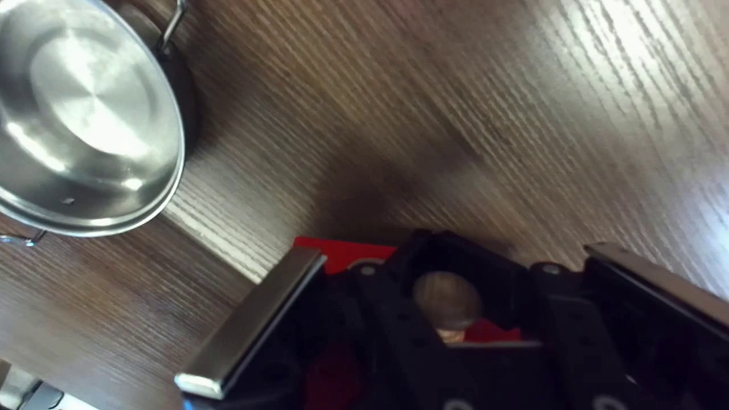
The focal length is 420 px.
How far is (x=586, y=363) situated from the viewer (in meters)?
0.081

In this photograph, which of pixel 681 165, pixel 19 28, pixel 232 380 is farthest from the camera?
pixel 681 165

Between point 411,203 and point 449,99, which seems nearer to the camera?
point 449,99

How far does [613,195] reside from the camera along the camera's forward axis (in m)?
0.187

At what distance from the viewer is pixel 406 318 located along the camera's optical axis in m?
0.096

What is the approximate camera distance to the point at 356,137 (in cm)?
18.1

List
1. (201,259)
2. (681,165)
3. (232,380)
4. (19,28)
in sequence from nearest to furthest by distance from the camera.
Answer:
1. (232,380)
2. (19,28)
3. (681,165)
4. (201,259)

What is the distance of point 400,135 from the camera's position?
17.9cm

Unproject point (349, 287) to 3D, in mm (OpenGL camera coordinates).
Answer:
(-5, -24, -125)

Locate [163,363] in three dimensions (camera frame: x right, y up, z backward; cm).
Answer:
(-12.5, -9.8, -26.0)

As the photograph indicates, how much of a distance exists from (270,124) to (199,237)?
0.241 ft

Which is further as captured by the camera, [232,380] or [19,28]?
[19,28]

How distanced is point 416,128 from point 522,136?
0.045 meters

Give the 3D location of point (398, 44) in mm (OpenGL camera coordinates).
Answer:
(13, 63, -163)

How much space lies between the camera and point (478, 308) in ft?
0.470

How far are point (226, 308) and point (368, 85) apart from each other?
0.147 meters

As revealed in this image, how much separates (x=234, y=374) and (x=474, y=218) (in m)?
0.138

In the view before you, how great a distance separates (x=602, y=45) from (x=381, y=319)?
0.449 feet

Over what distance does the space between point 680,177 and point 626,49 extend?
6.5 cm

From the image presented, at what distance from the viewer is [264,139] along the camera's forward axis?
0.183 meters

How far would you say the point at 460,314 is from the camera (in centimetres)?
14.0

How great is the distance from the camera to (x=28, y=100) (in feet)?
0.575
